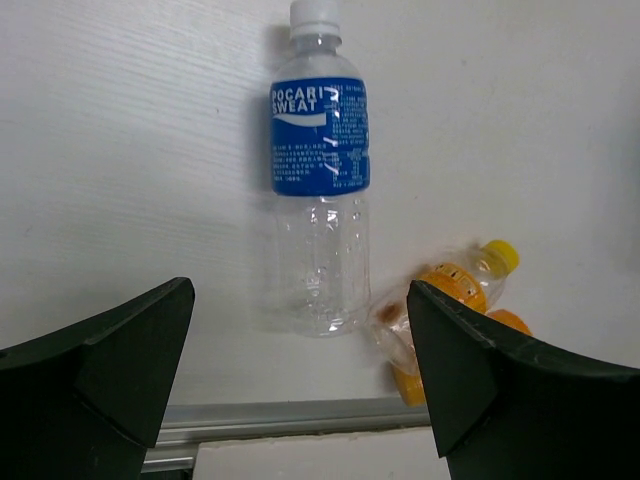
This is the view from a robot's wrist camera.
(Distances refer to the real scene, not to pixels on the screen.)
dist point [619, 257] to point [409, 268]	0.310 meters
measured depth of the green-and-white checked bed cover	not found
distance from camera to point [141, 395]	0.108 meters
the blue label depth from viewpoint	0.224 meters
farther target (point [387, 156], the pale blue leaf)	not in the image
